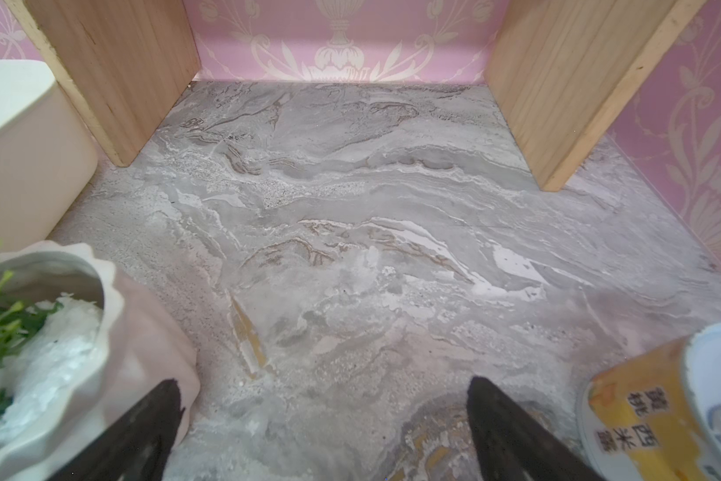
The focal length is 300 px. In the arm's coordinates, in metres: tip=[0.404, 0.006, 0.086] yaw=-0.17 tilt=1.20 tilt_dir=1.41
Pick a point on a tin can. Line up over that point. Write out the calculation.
Tin can: pixel (659, 407)
Spot straight below the gripper: (324, 439)
Gap right in the picture ~ 0.130 m
Gap up in the picture ~ 0.004 m
Picture right, in the arm's axes = (cos(yaw), sin(yaw)) = (cos(-0.17), sin(-0.17)) = (0.986, -0.169)
Picture up, in the arm's axes = (-sin(yaw), cos(yaw)) = (0.169, 0.986)
Move = gap right * picture right + gap up * picture up = 0.130 * (0.986, -0.169) + 0.004 * (0.169, 0.986) = (0.129, -0.018) m
New position = tip + move = (0.404, 0.006) + (0.129, -0.018) = (0.533, -0.012) m
Distance to move = sqrt(0.129**2 + (-0.018)**2) = 0.130 m
Lined up already (within 0.02 m)? 0.130 >= 0.02, so no
